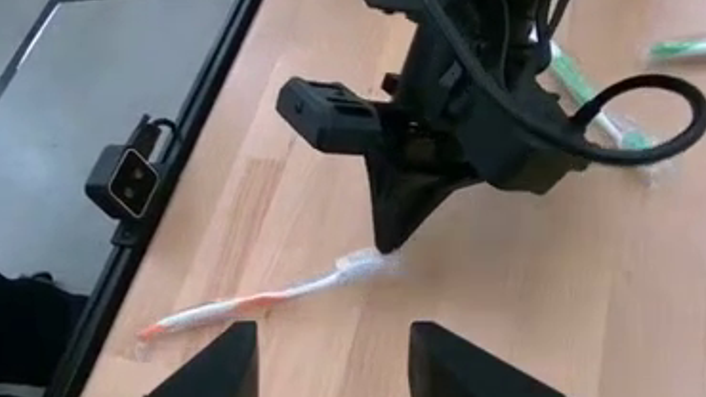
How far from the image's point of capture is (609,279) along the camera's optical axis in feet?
1.22

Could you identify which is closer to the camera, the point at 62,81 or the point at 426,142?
the point at 426,142

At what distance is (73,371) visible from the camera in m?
0.42

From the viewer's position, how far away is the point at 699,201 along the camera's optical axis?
0.39m

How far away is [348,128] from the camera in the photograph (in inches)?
11.88

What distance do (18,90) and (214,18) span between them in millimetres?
790

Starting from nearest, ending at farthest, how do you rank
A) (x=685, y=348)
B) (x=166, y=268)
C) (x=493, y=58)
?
(x=493, y=58), (x=685, y=348), (x=166, y=268)

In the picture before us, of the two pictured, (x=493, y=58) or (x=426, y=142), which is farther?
(x=426, y=142)

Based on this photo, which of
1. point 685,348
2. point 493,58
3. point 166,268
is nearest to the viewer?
point 493,58

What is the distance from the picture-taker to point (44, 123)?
1994 millimetres

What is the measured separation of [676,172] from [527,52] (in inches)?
5.54

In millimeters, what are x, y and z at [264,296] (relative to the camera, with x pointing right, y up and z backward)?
(-61, -67, -417)

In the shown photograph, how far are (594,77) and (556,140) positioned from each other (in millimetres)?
192

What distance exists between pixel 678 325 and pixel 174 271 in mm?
328

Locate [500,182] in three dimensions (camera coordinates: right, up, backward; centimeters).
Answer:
(6.9, 0.7, -30.6)

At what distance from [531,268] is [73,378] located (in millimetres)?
323

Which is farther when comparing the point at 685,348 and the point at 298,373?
the point at 298,373

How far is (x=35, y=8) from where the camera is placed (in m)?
2.42

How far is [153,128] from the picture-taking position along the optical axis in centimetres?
50.8

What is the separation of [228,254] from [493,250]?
0.617ft

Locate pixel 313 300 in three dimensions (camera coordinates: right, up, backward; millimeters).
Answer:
(-27, -69, -412)

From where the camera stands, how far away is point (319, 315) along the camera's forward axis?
40.4 cm

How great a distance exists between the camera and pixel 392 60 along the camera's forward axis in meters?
0.52
